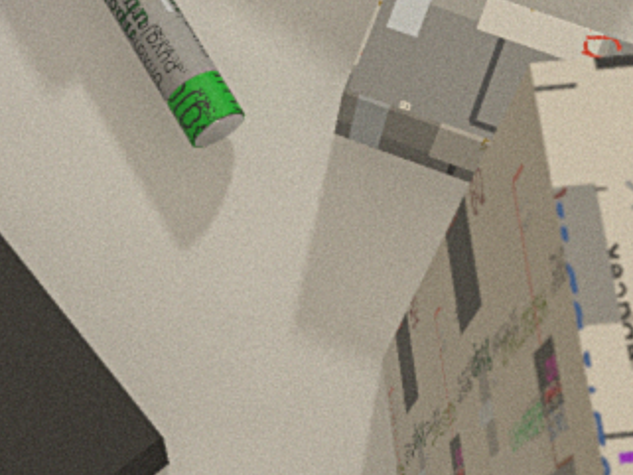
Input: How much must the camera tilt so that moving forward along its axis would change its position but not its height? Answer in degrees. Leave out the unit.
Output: 72
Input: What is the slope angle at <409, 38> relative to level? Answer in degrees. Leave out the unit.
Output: 0
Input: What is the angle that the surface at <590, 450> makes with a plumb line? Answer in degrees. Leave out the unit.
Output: 1
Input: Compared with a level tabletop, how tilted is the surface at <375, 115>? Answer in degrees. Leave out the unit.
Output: 89
